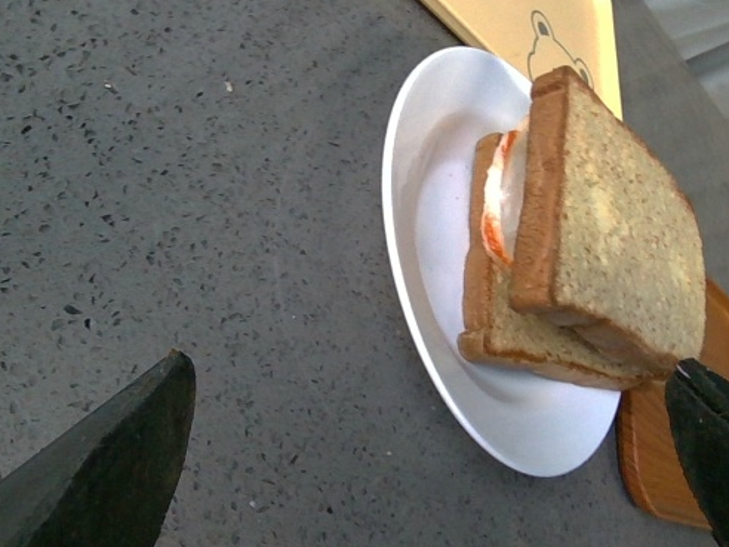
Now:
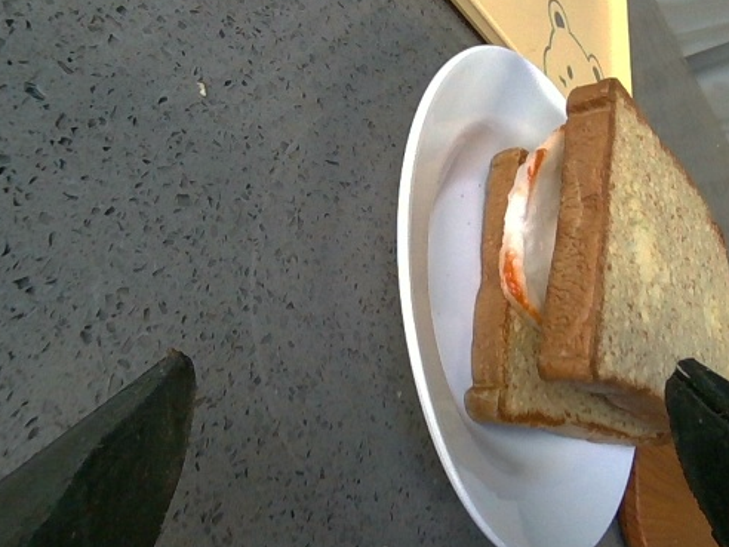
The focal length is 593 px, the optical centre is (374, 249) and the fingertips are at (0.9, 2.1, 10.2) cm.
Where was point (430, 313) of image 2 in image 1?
[419, 265]
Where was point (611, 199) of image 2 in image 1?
[566, 162]
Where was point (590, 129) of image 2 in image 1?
[548, 108]
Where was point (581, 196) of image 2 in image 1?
[541, 162]
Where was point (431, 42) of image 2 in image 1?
[419, 49]
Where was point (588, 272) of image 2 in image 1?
[547, 219]
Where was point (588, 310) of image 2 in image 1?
[547, 249]
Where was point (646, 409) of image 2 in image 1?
[616, 345]
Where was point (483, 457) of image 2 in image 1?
[475, 385]
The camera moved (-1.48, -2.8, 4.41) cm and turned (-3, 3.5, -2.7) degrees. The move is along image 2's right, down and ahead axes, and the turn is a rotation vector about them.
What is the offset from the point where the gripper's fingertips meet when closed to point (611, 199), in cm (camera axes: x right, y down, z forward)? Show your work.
In image 1: (566, 162)
Lens distortion: small
With the camera's turn undone = (566, 162) rotated by (3, -3.5, 2.7) degrees = (533, 140)
Disparity in x = 533 − 611 = -78 px
Pixels from centre = 533 − 374 = 159 px
Depth = (focal length × move right − pixels from centre × move ahead) / disparity = (593 × (-1.48) − 159 × 4.41) / (-78) = (-877.64 − 701.19) / (-78) = -1578.83 / (-78) = 20.2 cm
Right of the camera = (x − centre x) × depth / focal length = (611 − 374) × 20.2 / 593 = 8.1 cm
Down from the camera = (y − centre y) × depth / focal length = (199 − 249) × 20.2 / 593 = -1.7 cm
Offset = (right, down, depth) − fingertips = (8.1, -1.7, 20.2) − (0.9, 2.1, 10.2) = (7.2, -3.8, 10.0) cm
Between the fingers? no
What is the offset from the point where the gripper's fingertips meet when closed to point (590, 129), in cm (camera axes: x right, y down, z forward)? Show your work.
In image 1: (548, 108)
Lens distortion: small
With the camera's turn undone = (548, 108) rotated by (3, -3.5, 2.7) degrees = (518, 85)
Disparity in x = 518 − 590 = -72 px
Pixels from centre = 518 − 374 = 144 px
Depth = (focal length × move right − pixels from centre × move ahead) / disparity = (593 × (-1.48) − 144 × 4.41) / (-72) = (-877.64 − 635.04) / (-72) = -1512.68 / (-72) = 21.0 cm
Right of the camera = (x − centre x) × depth / focal length = (590 − 374) × 21.0 / 593 = 7.6 cm
Down from the camera = (y − centre y) × depth / focal length = (129 − 249) × 21.0 / 593 = -4.2 cm
Offset = (right, down, depth) − fingertips = (7.6, -4.2, 21.0) − (0.9, 2.1, 10.2) = (6.7, -6.3, 10.8) cm
Between the fingers? no
